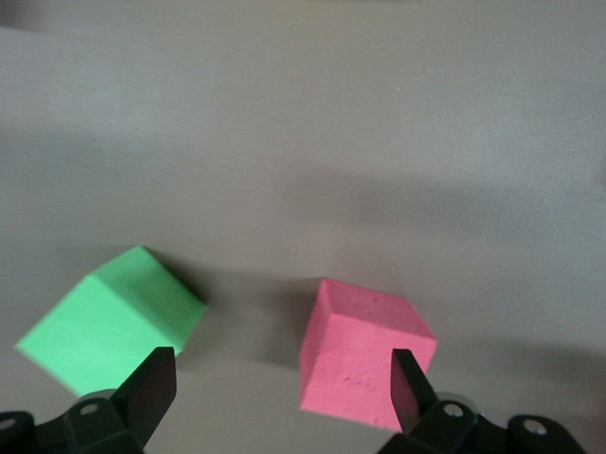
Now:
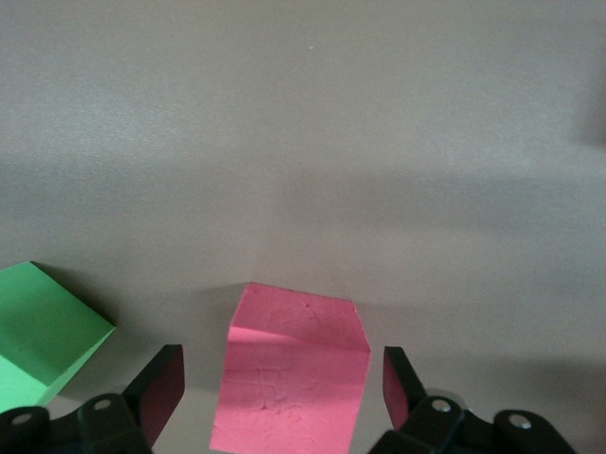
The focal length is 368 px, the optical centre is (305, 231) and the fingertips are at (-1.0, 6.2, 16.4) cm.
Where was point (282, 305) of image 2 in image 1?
[358, 299]
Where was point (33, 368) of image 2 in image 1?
[167, 334]
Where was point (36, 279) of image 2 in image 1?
[149, 261]
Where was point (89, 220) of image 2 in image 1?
[193, 215]
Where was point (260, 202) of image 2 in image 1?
[339, 210]
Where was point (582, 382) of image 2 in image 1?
[587, 367]
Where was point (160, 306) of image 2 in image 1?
[246, 292]
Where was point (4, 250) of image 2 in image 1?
[119, 234]
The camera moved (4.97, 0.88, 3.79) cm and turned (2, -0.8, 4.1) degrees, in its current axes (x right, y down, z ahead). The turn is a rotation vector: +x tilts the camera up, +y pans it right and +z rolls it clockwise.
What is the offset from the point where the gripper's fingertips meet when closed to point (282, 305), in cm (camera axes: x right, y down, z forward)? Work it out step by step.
Match in image 1: (358, 299)
Lens distortion: small
With the camera's turn undone = (358, 299) rotated by (-2, 0.8, -4.1) degrees = (369, 308)
Disparity in x = 369 − 282 = 87 px
Pixels from centre = 369 − 305 = 64 px
Depth = (focal length × move right − pixels from centre × move ahead) / disparity = (368 × 4.97 − 64 × 3.79) / 87 = (1828.96 − 242.56) / 87 = 1586.4 / 87 = 18.2 cm
Right of the camera = (x − centre x) × depth / focal length = (282 − 305) × 18.2 / 368 = -1.1 cm
Down from the camera = (y − centre y) × depth / focal length = (305 − 231) × 18.2 / 368 = 3.7 cm
Offset = (right, down, depth) − fingertips = (-1.1, 3.7, 18.2) − (-1.0, 6.2, 16.4) = (-0.1, -2.5, 1.8) cm
Between the fingers? no
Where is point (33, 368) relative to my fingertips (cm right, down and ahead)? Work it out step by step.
Match in image 1: (167, 334)
Lens distortion: small
With the camera's turn undone = (167, 334) rotated by (-2, 0.8, -4.1) degrees = (180, 357)
Disparity in x = 180 − 33 = 147 px
Pixels from centre = 180 − 305 = -125 px
Depth = (focal length × move right − pixels from centre × move ahead) / disparity = (368 × 4.97 − (-125) × 3.79) / 147 = (1828.96 − (-473.75)) / 147 = 2302.71 / 147 = 15.7 cm
Right of the camera ≈ -11.8 cm
Down from the camera ≈ 5.9 cm
Offset = (right, down, depth) − fingertips = (-11.8, 5.9, 15.7) − (-1.0, 6.2, 16.4) = (-10.8, -0.3, -0.7) cm
Between the fingers? no
